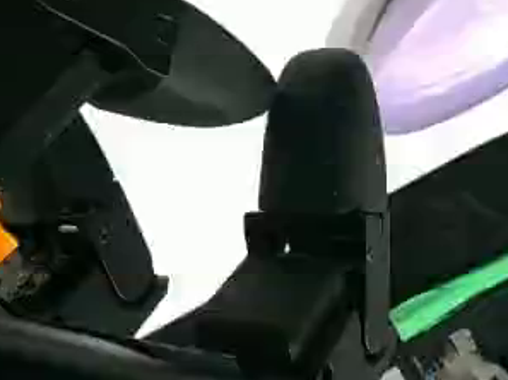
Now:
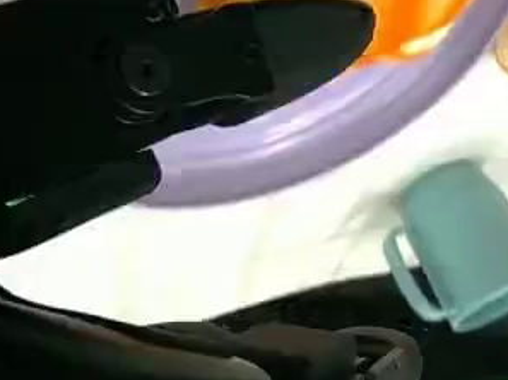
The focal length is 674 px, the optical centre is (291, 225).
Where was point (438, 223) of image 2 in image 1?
out of view
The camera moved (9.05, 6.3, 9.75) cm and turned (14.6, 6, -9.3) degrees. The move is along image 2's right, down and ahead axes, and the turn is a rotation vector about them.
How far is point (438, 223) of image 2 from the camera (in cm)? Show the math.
Match in image 1: out of view, so can't triangulate
Depth by eye ≈ 44.6 cm
